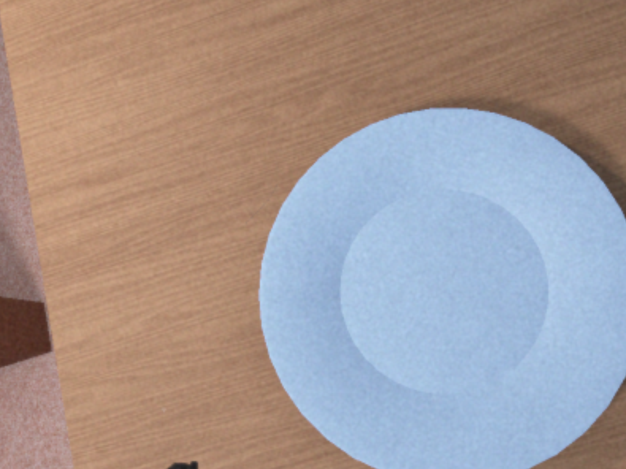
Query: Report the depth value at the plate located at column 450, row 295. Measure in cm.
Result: ~28.2cm.
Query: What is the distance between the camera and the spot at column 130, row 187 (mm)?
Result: ~353mm.
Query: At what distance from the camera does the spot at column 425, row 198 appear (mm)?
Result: ~299mm.
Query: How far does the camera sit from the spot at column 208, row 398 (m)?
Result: ~0.306m.
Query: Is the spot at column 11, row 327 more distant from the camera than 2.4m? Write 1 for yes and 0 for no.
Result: 0
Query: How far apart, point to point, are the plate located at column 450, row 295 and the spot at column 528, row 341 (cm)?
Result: ~4.9cm.
